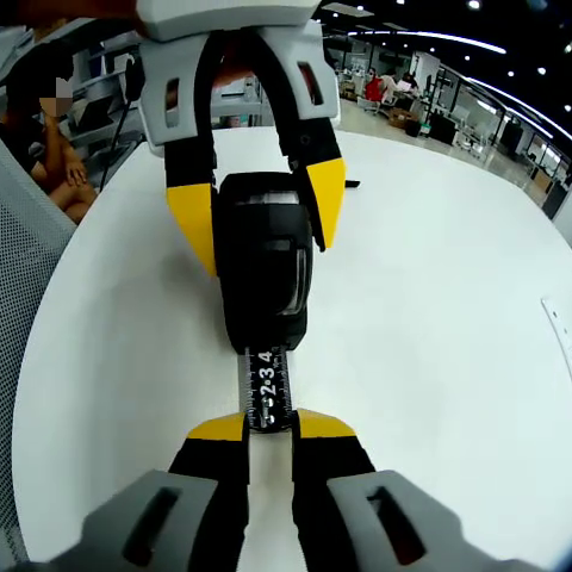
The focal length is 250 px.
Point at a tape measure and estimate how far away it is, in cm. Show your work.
Location: (267, 384)
Edge pixels: (246, 390), (289, 389)
Span in the image = √((289 − 246)² + (390 − 389)²) = 43 px
True span ≈ 2.2 cm
Distance from the camera = focal length × true span / span in the image = 250 × 2.2 / 43 = 12.8 cm
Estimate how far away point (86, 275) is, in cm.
17.8
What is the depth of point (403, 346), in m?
0.154
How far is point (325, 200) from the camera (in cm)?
11.5
